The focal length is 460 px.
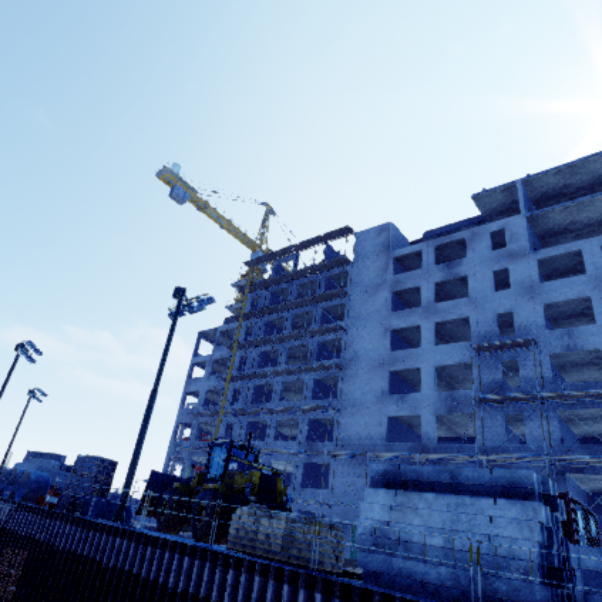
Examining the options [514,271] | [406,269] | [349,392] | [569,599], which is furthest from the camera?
[406,269]

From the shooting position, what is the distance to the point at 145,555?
50.0 feet

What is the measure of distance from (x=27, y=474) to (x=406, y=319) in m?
32.0

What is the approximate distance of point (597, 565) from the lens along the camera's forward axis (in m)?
9.14

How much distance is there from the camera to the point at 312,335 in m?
47.9

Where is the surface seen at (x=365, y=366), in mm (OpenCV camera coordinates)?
(5548, 5959, 42858)

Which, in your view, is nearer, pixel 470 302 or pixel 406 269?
pixel 470 302

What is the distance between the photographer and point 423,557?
10.6m

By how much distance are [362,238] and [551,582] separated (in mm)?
43308

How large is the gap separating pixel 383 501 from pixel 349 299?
3587cm

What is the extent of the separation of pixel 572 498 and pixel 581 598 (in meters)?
16.8

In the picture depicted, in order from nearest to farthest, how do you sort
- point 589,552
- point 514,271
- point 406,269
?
point 589,552 < point 514,271 < point 406,269

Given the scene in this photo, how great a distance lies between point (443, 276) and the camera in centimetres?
4247

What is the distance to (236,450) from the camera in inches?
844

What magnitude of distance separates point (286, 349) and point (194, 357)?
15.9m

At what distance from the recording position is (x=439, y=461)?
35.2 meters

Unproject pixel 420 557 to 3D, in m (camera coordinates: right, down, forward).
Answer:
(2.57, 5.69, 10.61)

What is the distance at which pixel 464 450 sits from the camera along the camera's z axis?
113 feet

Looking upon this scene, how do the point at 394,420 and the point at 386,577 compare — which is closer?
the point at 386,577

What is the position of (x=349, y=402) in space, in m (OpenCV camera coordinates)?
(4.06, 9.08, 42.04)

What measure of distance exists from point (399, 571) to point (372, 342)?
108ft

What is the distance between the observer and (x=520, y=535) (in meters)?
10.1

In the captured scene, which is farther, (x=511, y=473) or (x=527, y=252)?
(x=527, y=252)
